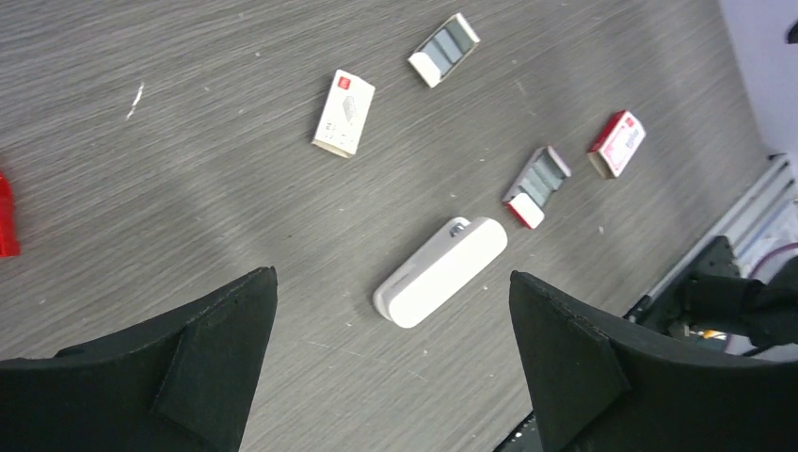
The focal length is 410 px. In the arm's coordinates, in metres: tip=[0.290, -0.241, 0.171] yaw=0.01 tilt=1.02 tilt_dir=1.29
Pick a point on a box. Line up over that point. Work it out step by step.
Box: pixel (342, 122)
Spot straight below the gripper: (302, 270)
Gap right in the image ≈ 0.020 m
Gap up in the image ≈ 0.104 m
Image right, in the arm's axes = (cos(yaw), sin(yaw)) = (cos(0.01), sin(0.01)) = (1.000, 0.010)
Image up, in the arm's axes = (-sin(yaw), cos(yaw)) = (-0.010, 1.000)
Move = gap right × image right + gap up × image up = 0.020 × (1.000, 0.010) + 0.104 × (-0.010, 1.000) = (0.019, 0.104) m
New position = tip + move = (0.290, -0.241) + (0.019, 0.104) = (0.309, -0.137) m
Length of the move = √(0.019² + 0.104²) = 0.106 m
Lined up before moving (within 0.02 m)? 0.106 ≥ 0.02, so no
